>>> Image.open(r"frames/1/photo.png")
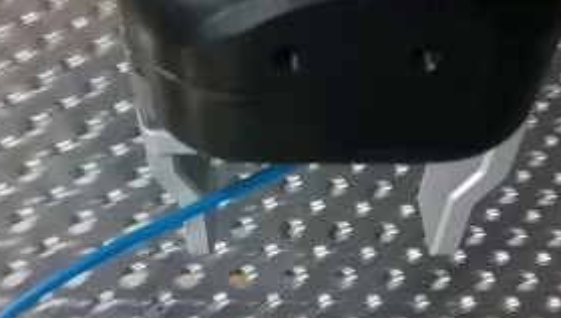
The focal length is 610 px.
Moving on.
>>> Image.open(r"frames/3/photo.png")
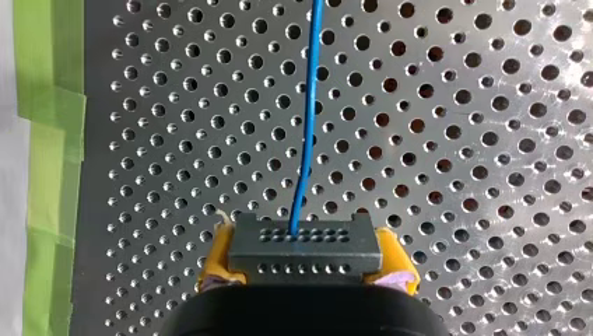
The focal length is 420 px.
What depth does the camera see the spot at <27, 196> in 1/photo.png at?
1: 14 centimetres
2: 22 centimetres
2
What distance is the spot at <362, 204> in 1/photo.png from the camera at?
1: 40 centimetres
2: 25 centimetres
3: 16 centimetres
2
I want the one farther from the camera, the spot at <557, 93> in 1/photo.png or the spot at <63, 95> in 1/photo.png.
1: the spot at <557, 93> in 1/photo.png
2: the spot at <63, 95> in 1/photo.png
1
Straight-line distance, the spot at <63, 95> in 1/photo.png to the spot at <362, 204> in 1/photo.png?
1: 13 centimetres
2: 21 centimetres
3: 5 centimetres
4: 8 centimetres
1
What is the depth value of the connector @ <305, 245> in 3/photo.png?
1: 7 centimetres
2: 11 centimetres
2
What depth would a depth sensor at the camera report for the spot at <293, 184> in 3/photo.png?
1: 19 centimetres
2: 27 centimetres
2
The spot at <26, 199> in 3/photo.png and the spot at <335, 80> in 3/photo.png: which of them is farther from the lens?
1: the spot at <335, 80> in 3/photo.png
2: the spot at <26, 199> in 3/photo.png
2
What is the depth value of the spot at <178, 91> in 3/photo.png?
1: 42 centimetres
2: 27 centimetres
2
